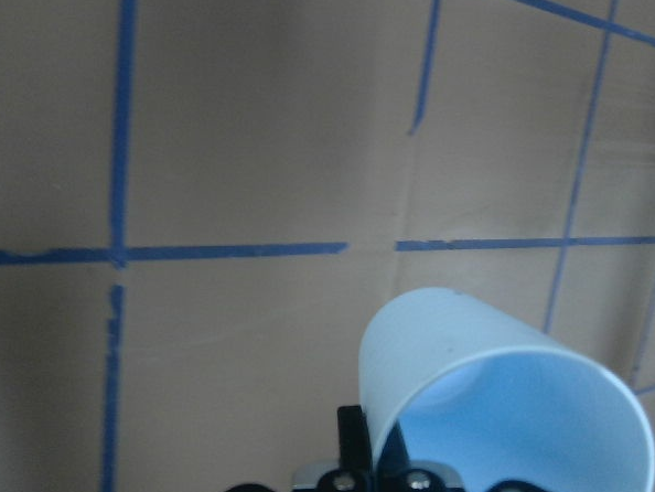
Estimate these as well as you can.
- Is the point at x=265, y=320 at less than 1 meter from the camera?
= yes
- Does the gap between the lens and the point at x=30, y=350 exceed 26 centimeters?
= yes
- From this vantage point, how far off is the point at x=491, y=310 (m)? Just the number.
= 0.173
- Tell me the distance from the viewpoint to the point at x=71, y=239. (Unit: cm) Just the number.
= 35.0
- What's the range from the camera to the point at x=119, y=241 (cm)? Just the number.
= 36.7
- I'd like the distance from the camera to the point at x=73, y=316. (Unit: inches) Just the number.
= 14.3
